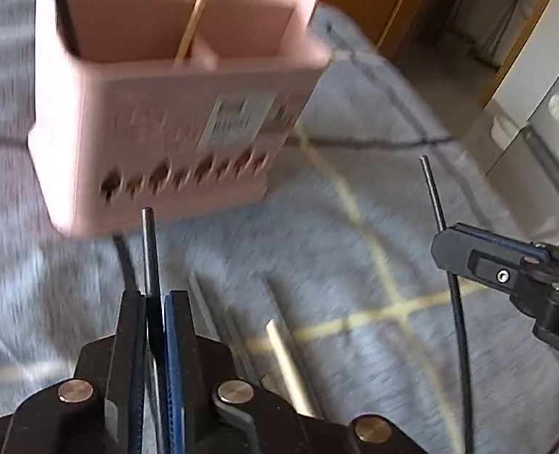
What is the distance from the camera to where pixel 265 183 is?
1.003 feet

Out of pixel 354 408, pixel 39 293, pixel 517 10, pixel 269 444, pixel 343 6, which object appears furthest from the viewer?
pixel 517 10

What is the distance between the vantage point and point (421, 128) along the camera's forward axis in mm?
458

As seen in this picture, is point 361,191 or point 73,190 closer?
point 73,190

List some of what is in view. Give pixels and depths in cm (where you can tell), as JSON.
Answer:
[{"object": "pink basket", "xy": [164, 95], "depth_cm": 18.4}, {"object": "black chopstick", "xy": [150, 254]}]

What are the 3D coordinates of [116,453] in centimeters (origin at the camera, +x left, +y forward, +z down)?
(2.6, 6.7, 4.1)

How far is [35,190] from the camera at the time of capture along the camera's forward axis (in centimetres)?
23.2

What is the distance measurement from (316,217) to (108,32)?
0.606ft

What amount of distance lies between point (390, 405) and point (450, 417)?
5.1 cm

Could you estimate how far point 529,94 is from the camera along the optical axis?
2423mm

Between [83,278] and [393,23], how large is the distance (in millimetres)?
1885

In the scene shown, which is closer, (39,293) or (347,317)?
(39,293)

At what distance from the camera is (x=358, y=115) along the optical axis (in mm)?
424

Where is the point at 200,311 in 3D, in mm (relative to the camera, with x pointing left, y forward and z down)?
(40, 230, 45)

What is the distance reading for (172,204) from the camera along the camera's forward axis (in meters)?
0.25

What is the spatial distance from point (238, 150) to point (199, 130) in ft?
0.13

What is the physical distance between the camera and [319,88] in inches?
16.81

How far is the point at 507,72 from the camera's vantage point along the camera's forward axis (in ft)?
8.31
